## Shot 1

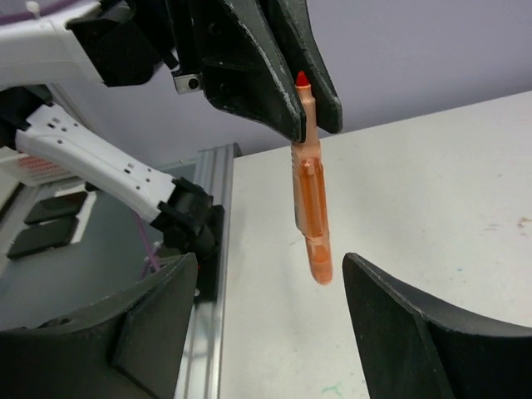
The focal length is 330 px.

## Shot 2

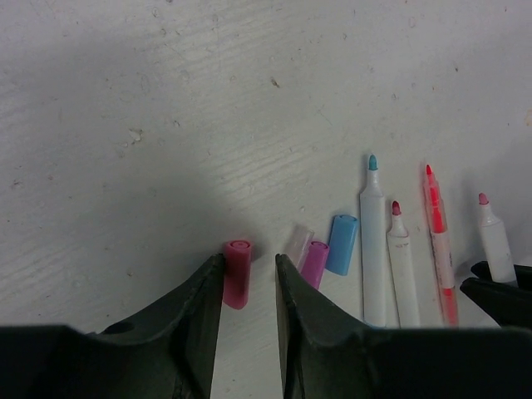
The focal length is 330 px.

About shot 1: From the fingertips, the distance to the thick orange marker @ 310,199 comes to 2.8 centimeters.
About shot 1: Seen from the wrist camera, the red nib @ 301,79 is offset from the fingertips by 1.3 centimeters right.
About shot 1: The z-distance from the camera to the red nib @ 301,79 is 13.7 centimeters.
